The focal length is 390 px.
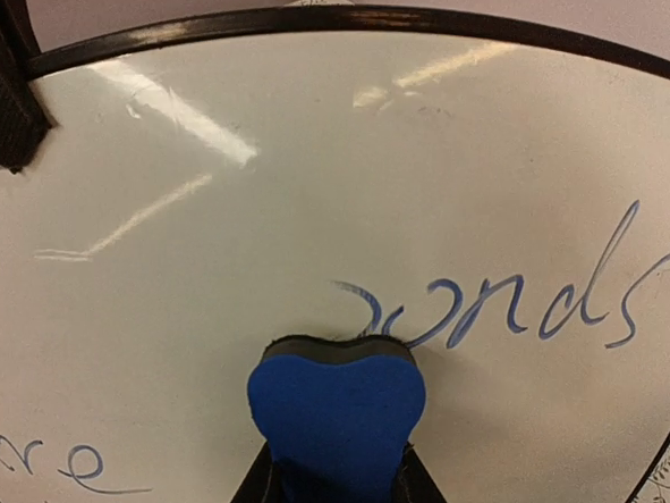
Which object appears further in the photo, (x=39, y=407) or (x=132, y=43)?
(x=39, y=407)

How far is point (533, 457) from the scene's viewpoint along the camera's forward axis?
0.121 meters

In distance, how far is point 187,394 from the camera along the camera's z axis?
0.344 feet

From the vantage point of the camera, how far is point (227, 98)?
78mm

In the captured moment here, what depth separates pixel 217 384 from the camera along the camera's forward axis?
10.4cm

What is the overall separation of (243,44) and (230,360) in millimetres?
79

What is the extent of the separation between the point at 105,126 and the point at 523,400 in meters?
0.143

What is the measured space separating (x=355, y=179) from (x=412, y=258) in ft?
0.077

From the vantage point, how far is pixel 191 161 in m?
0.081

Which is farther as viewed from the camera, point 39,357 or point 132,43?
point 39,357

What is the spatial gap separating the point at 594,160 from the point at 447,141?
45 millimetres

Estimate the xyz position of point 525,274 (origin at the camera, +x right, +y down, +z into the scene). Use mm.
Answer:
(51, 6, 95)

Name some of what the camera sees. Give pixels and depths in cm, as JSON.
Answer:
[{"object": "eraser", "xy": [336, 407], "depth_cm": 7.5}, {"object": "whiteboard", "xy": [308, 156], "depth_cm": 8.3}]

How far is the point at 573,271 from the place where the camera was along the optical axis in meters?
0.096

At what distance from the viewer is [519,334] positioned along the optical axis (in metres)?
0.101

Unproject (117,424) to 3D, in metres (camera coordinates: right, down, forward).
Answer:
(-0.074, 0.058, 0.108)

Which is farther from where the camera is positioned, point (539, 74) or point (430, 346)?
point (430, 346)

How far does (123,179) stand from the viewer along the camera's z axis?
3.21 inches
